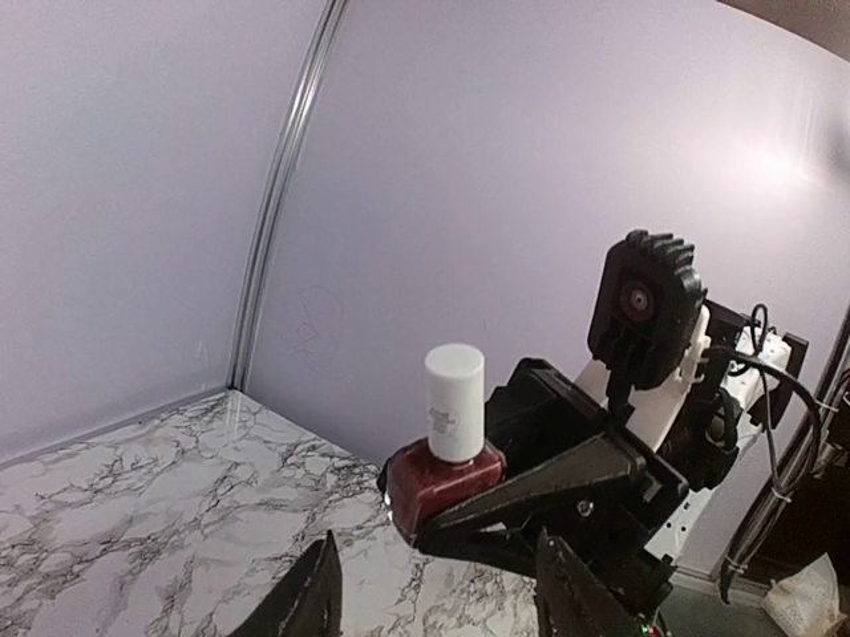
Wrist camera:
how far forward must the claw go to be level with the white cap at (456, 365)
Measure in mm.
Approximately 37 mm.
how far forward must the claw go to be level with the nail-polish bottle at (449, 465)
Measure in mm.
Approximately 38 mm.
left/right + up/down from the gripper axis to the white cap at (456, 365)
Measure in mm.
Right 5 mm, up 31 mm.
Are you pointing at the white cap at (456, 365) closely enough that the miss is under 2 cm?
Nope.
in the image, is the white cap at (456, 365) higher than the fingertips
Yep.
